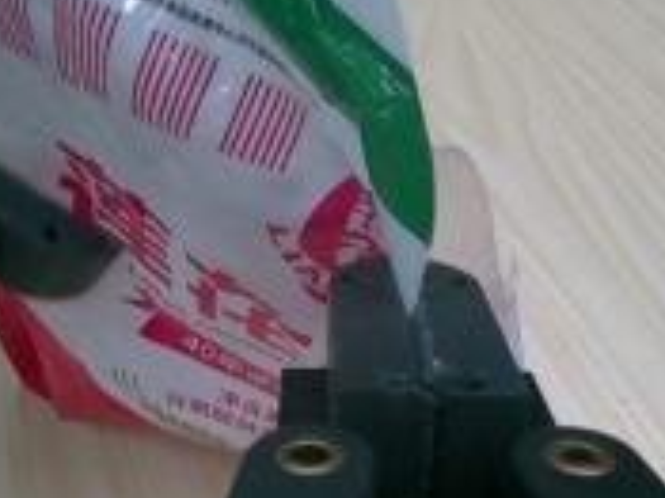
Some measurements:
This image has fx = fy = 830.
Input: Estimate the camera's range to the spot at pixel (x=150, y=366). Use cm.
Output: about 16.9 centimeters
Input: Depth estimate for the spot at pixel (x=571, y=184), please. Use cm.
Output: about 30.5 centimeters
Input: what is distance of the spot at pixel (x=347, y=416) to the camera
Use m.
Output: about 0.081 meters
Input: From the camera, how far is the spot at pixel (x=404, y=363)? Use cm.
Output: about 8.5 centimeters
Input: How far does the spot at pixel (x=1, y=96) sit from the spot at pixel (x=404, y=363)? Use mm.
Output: about 91 millimeters
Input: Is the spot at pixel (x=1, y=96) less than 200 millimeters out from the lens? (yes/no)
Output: yes
